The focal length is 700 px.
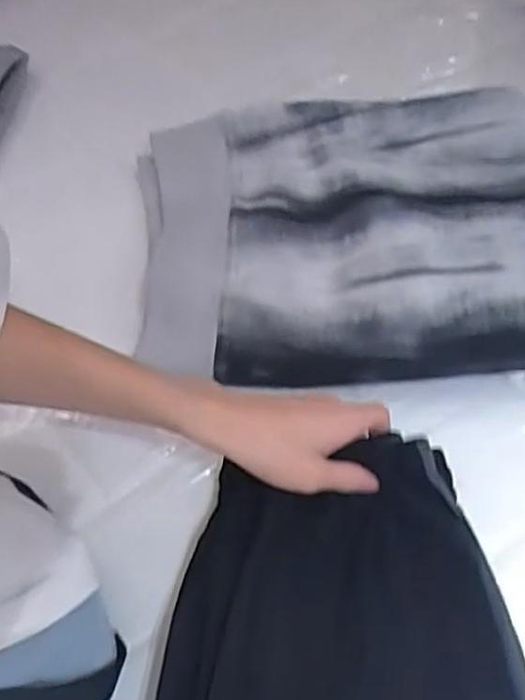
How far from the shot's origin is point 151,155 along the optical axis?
0.678 metres

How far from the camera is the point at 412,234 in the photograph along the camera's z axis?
1.887 ft

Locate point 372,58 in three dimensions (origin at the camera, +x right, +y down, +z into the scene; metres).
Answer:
(0.109, -0.279, 0.712)

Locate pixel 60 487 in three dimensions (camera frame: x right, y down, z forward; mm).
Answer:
(-156, 109, 555)

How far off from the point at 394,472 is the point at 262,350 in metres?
0.142

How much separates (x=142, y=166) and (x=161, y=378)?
0.305m

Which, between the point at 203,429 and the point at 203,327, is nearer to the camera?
the point at 203,429

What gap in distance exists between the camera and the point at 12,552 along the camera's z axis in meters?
0.446

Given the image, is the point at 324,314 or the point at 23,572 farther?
the point at 324,314

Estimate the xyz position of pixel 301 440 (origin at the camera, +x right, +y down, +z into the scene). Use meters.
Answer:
(0.026, 0.059, 0.446)

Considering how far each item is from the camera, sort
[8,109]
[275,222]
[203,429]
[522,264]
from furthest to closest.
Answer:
[8,109] → [275,222] → [522,264] → [203,429]

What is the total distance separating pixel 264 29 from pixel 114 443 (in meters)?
0.431

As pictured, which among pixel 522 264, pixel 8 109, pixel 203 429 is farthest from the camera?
pixel 8 109

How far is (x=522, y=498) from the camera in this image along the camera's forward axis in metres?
0.527

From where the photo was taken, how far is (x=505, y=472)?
53.8cm

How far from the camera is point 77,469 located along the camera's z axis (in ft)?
1.836

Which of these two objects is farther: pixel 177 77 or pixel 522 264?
pixel 177 77

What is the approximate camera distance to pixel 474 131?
0.633 m

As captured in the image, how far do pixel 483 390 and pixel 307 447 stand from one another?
0.651 feet

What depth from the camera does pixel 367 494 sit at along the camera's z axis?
481 mm

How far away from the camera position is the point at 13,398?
44.9 centimetres

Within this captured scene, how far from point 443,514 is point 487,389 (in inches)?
5.78

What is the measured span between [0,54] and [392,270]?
16.56 inches
